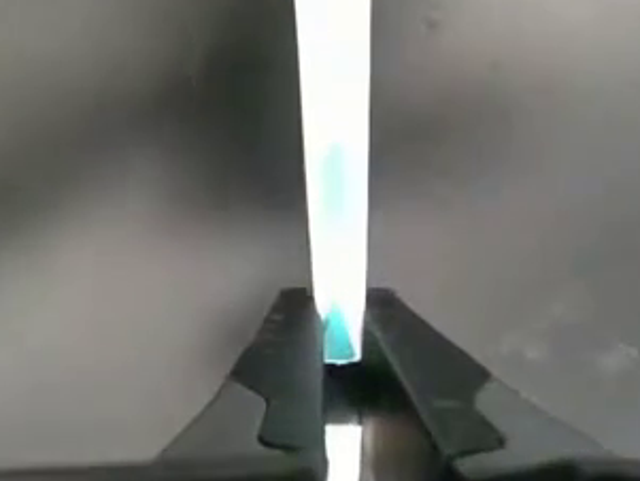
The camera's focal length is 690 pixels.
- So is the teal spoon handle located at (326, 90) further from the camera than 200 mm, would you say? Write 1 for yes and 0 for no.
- 0
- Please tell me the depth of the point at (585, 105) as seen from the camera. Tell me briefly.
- Roughly 138 mm from the viewpoint.
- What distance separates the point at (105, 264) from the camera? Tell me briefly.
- It's 135 mm away.
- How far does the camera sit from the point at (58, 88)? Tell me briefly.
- I'd say 122 mm.
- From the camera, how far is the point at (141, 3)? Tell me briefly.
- 119 mm, roughly.
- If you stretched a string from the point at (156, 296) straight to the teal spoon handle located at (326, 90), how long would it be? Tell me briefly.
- It's about 64 mm.
